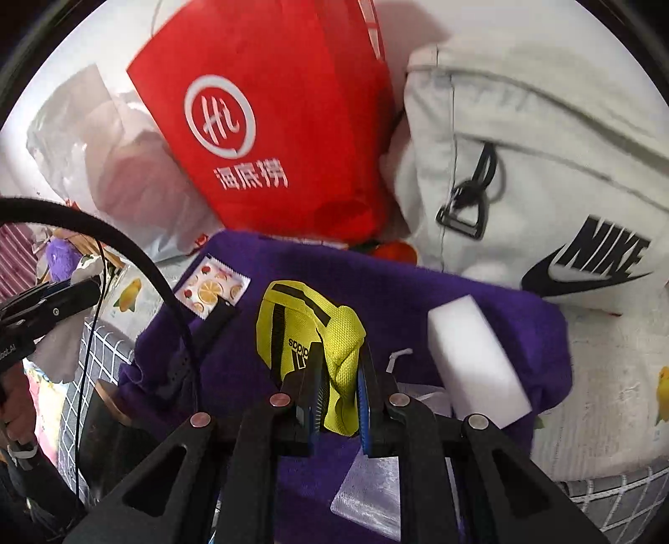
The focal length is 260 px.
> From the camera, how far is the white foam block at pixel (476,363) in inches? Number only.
4.6
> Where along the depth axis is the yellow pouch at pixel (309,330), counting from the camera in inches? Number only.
5.1
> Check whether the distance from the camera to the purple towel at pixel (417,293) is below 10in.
yes
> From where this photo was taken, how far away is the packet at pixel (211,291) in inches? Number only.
9.7
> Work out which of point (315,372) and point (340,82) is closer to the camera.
point (315,372)
